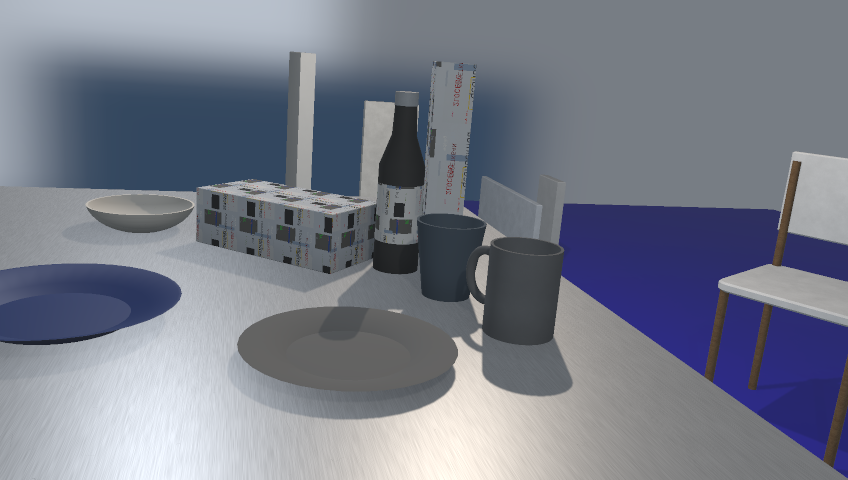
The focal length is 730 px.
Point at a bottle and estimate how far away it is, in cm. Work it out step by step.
Pixel: (400, 192)
Edges: (394, 273), (407, 91)
Size in the image = √((407 − 394)² + (273 − 91)²) = 182 px
Actual size ≈ 23.2 cm
Distance from the camera = focal length × actual size ÷ size in the image = 730 × 23.2 ÷ 182 = 93.1 cm
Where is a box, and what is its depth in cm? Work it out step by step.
Pixel: (287, 224)
Edges: (196, 209), (373, 241)
Size in the image = √((373 − 196)² + (241 − 209)²) = 180 px
Actual size ≈ 25.1 cm
Distance from the camera = focal length × actual size ÷ size in the image = 730 × 25.1 ÷ 180 = 101.8 cm
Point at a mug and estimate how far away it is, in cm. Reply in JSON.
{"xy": [518, 289], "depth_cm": 72.0}
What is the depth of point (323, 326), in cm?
72.2
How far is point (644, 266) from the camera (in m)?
4.171
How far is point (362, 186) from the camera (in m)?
4.064
